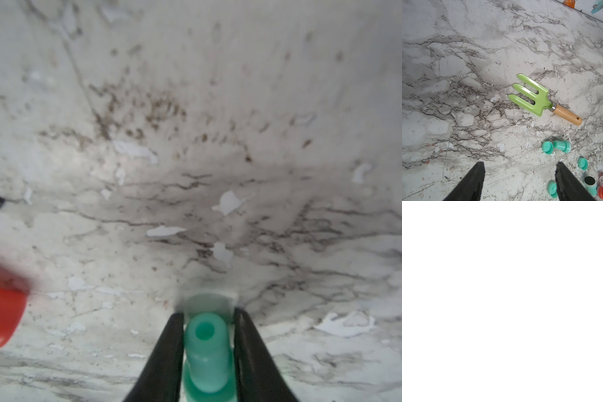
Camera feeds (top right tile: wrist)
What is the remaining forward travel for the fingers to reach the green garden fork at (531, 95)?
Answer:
~177mm
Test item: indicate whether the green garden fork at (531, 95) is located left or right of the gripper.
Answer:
Right
